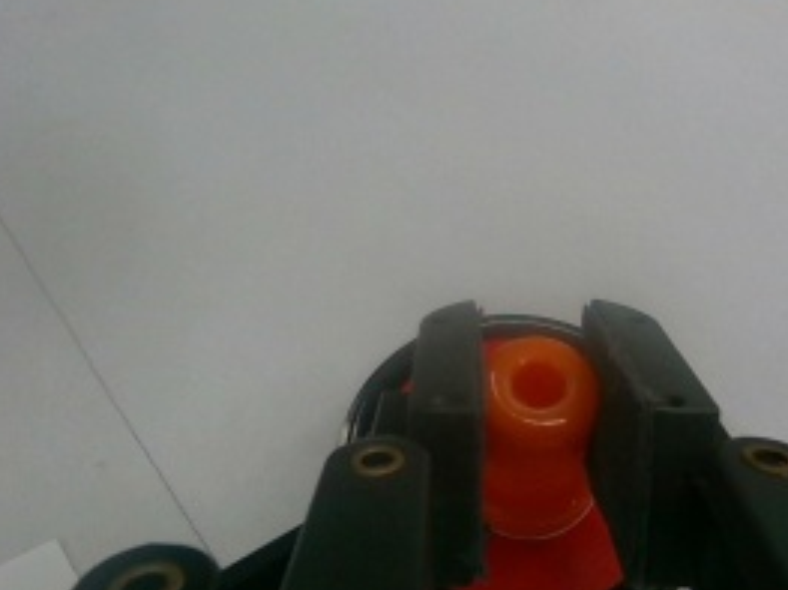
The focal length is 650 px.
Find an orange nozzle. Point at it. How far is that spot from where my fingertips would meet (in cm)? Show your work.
Where the fingertips would meet: at (526, 360), depth ≈ 11.2 cm
Orange nozzle: at (540, 378), depth ≈ 9.2 cm
Forward = object depth - fingertip depth = 9.2 - 11.2 = -2.0 cm
Right of the fingertips ≈ 0.0 cm
Down from the fingertips ≈ 0.1 cm
Straight-line distance = √(forward² + right² + down²) = √((-2.0)² + 0.0² + 0.1²) = 2.0 cm
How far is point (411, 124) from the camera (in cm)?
20.0
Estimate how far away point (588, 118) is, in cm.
20.7
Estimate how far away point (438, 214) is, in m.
0.177
